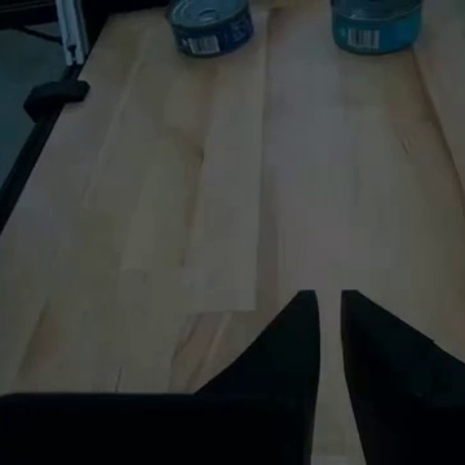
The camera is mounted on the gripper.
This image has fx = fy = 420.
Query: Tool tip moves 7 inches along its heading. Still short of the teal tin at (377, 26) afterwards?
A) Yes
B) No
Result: A)
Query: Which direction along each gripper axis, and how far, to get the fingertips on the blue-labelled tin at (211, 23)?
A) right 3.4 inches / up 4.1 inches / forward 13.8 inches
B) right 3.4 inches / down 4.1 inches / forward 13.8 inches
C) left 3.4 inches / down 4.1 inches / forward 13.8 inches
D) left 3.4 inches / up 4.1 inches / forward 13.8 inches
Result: D)
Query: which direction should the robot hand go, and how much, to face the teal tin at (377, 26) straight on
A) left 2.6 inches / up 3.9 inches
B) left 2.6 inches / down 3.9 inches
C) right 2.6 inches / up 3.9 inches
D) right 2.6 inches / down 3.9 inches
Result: C)
